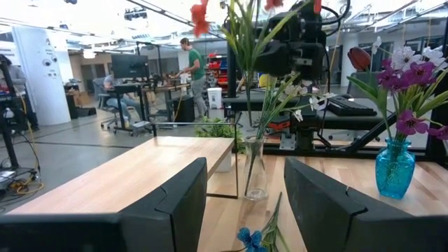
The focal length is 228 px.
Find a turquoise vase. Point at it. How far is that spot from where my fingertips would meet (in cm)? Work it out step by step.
Where the fingertips would meet: pixel (247, 167), depth: about 11.0 cm
Turquoise vase: pixel (395, 167), depth: about 48.7 cm
Forward = object depth - fingertip depth = 48.7 - 11.0 = 37.7 cm
Right of the fingertips: about 35.8 cm
Down from the fingertips: about 6.6 cm
Distance = sqrt(forward^2 + right^2 + down^2) = sqrt(37.7^2 + 35.8^2 + 6.6^2) = 52.4 cm
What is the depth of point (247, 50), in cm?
40.1
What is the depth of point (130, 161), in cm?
38.9
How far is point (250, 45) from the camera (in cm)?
40.0
